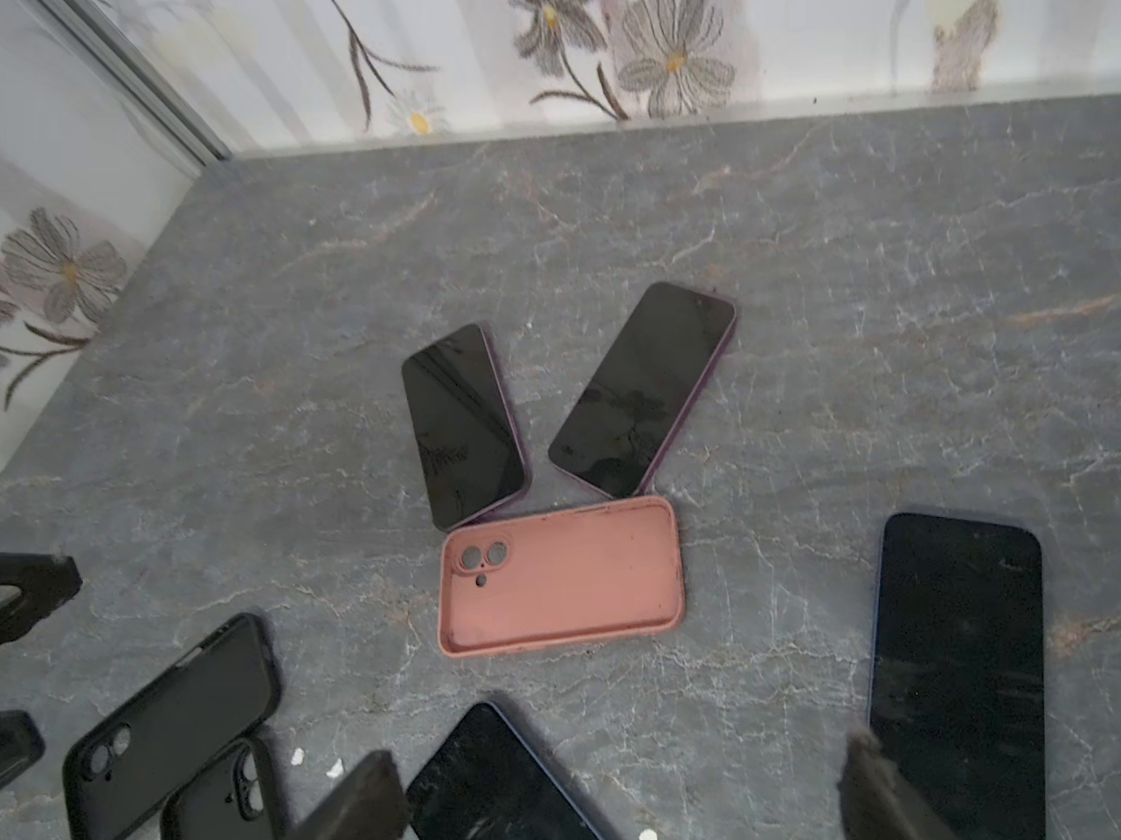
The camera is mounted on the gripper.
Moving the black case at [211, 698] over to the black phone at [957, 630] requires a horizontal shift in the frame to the right.
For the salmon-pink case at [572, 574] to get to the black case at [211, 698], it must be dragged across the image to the left.
